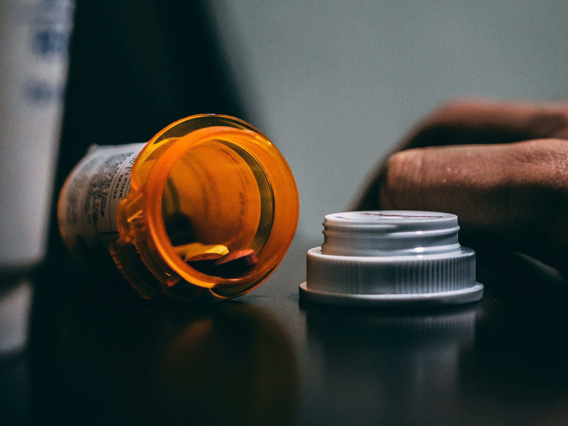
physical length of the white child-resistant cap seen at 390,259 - 3.4 cm
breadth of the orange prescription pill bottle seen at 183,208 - 3.7 cm
